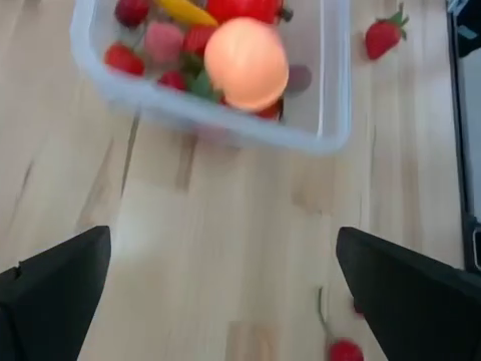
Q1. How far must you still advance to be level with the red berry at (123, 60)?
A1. ~12.0cm

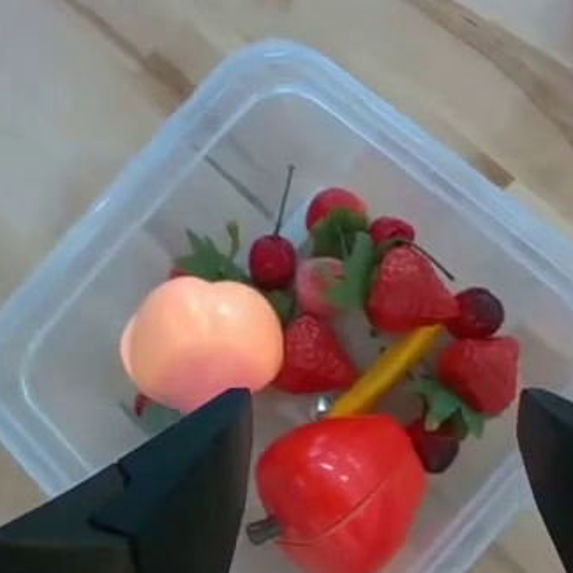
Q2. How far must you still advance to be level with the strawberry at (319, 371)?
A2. ~10.5cm

